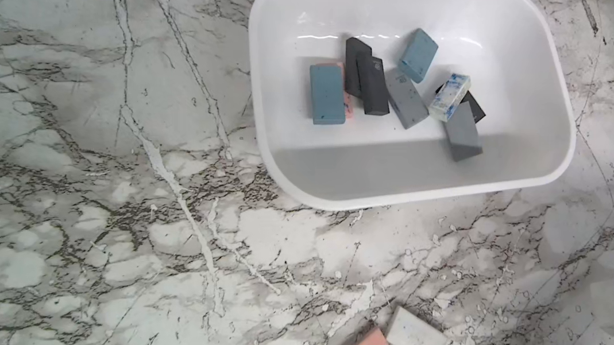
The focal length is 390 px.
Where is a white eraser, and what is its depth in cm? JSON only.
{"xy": [410, 336], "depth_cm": 27.9}
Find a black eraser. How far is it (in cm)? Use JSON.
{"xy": [372, 80], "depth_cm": 30.8}
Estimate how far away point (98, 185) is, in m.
0.26
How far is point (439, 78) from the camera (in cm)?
34.8
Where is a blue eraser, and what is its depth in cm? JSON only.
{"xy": [422, 49], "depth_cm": 33.6}
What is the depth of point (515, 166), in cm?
33.3
